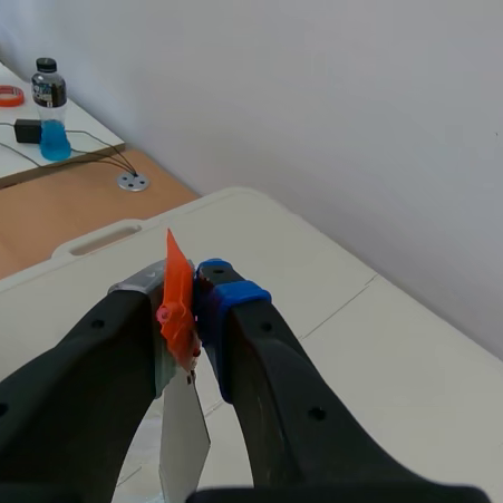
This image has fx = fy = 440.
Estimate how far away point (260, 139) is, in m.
0.834
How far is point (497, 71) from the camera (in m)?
0.525
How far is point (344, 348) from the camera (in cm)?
50.9
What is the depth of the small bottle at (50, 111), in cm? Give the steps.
True span ≈ 22.2 cm
Endpoints: (46, 59), (55, 160)
Span in the image = √((55 − 46)² + (160 − 59)²) = 101 px
Distance = focal length × true span / span in the image = 440 × 22.2 / 101 = 96.7 cm
